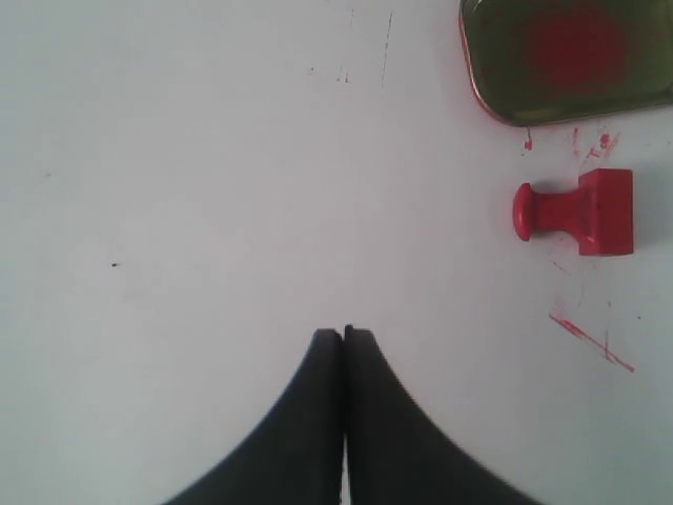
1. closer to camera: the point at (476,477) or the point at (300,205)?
point at (476,477)
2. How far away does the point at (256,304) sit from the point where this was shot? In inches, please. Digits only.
10
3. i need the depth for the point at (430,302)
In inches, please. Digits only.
10
